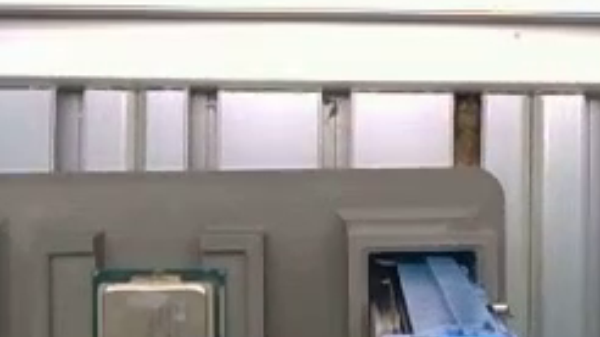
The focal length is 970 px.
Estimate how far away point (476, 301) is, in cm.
19.0
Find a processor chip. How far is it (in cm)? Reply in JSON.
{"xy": [154, 318], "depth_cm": 26.9}
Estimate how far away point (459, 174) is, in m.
0.287
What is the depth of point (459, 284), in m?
0.207
